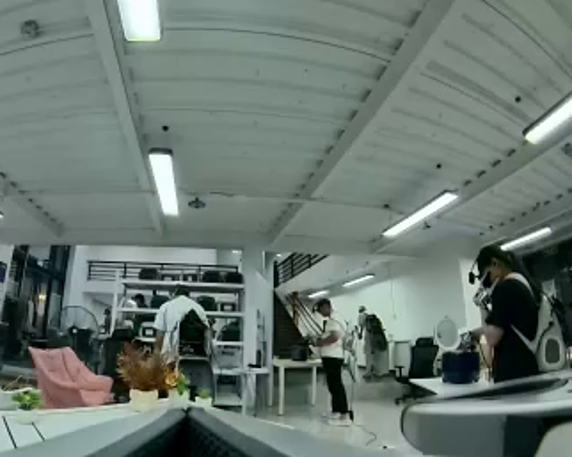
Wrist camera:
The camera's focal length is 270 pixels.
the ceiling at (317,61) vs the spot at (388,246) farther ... the spot at (388,246)
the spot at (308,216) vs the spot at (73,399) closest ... the spot at (73,399)
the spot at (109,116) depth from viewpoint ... 1.90 m
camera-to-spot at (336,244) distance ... 5.13 m
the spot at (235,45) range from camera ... 1.68 m
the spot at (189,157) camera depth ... 2.62 m
